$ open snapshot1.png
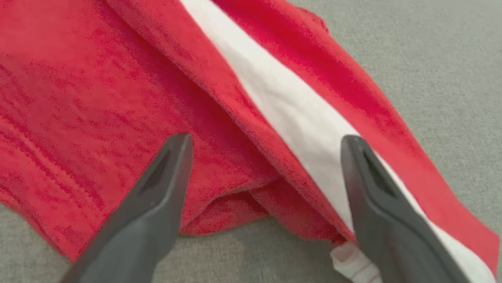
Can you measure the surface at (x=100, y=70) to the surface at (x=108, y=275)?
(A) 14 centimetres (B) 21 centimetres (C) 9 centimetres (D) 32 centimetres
C
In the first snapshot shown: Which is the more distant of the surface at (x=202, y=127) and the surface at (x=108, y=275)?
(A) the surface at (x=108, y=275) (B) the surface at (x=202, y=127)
B
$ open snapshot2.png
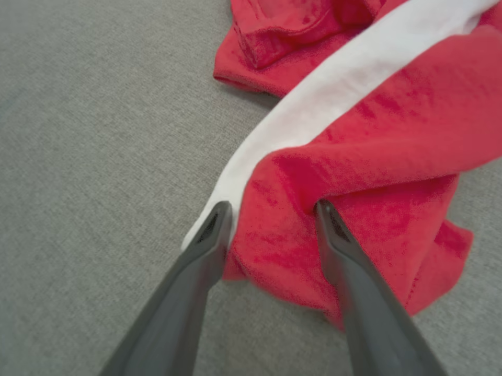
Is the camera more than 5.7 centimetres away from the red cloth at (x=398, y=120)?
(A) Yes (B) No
A
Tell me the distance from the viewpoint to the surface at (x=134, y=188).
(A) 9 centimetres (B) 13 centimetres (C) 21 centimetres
B
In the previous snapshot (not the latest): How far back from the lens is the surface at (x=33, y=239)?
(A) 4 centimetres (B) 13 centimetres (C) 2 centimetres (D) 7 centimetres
B
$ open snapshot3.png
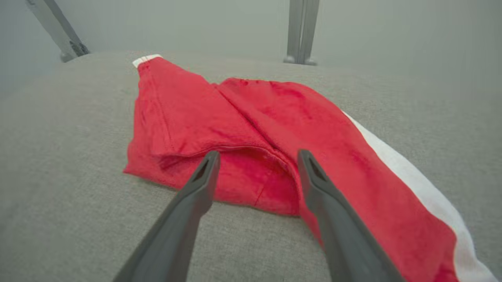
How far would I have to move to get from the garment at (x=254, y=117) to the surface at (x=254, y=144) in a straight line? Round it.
3 centimetres.
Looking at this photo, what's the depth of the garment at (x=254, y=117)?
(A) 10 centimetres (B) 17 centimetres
B
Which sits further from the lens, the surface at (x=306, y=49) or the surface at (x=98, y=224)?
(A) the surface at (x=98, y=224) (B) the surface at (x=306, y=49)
B
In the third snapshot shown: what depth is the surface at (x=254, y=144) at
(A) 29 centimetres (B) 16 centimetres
B
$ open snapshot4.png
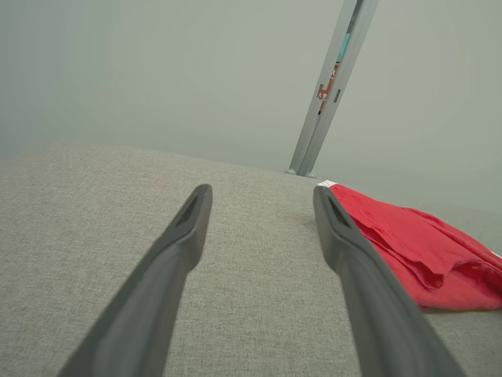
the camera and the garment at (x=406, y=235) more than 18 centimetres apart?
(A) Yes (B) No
A
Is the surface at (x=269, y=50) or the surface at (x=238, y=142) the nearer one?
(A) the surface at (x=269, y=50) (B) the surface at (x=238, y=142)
A
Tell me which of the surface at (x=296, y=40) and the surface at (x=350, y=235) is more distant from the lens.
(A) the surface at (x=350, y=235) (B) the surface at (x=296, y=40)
B
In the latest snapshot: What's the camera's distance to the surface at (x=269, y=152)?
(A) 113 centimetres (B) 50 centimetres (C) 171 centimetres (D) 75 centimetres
D
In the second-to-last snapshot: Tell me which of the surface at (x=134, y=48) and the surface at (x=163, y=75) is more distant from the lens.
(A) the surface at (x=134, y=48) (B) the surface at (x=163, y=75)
A
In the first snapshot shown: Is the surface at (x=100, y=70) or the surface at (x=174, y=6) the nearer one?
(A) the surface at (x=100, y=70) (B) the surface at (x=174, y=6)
B
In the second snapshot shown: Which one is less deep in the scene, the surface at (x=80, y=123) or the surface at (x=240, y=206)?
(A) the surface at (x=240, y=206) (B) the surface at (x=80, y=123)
A
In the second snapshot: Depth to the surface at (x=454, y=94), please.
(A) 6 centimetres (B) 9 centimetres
B
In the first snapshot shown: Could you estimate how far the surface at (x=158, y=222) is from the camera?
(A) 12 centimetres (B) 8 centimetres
B
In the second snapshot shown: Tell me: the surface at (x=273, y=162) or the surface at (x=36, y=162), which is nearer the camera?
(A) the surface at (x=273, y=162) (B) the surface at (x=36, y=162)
A
